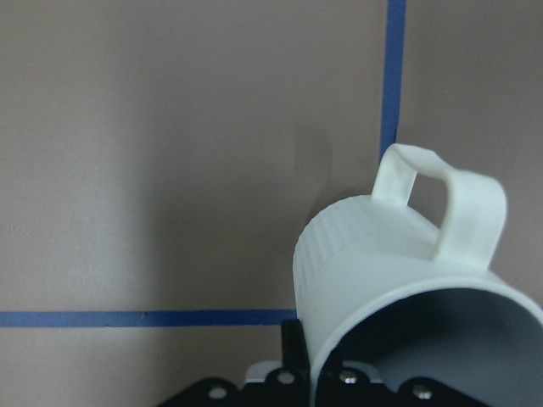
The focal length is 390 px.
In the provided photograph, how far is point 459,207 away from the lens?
0.417ft

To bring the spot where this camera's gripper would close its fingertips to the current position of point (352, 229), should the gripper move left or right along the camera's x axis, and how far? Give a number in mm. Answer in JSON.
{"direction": "right", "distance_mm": 23}

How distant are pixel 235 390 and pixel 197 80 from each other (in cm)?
16.3

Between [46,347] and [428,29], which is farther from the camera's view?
[46,347]

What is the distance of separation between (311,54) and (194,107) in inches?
2.76

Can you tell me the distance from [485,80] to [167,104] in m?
0.176

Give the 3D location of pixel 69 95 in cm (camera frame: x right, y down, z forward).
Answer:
(-11.2, -6.0, 21.5)

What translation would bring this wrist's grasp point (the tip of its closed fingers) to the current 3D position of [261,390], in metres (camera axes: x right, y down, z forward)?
(-0.016, -0.006, -0.050)

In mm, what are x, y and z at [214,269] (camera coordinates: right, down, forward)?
(-35, 38, 232)

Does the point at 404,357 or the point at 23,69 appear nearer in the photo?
the point at 404,357

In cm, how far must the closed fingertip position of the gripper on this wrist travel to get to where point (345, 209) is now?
7.5

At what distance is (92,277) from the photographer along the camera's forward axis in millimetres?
232

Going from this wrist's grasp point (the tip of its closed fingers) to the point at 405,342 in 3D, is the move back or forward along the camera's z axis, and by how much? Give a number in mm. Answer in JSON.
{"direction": "forward", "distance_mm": 36}

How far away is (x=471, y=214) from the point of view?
127 millimetres

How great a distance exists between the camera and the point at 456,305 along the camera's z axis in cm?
18.1

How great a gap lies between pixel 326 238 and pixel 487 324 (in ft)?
0.245

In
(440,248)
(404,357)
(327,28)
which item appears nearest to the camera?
(440,248)

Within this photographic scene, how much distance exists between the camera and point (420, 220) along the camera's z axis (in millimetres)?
183

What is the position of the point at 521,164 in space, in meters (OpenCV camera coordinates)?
(0.142, -0.023, 0.225)

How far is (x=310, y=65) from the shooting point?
0.215m

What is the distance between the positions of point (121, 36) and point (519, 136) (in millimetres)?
227

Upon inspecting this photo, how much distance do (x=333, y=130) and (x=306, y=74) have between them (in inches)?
1.33

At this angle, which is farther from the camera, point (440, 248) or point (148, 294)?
point (148, 294)

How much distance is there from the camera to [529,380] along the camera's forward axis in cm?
14.0

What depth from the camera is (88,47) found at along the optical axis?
212 mm

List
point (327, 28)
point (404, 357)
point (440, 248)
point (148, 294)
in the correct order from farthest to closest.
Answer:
point (148, 294)
point (327, 28)
point (404, 357)
point (440, 248)

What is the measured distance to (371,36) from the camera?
0.213 m
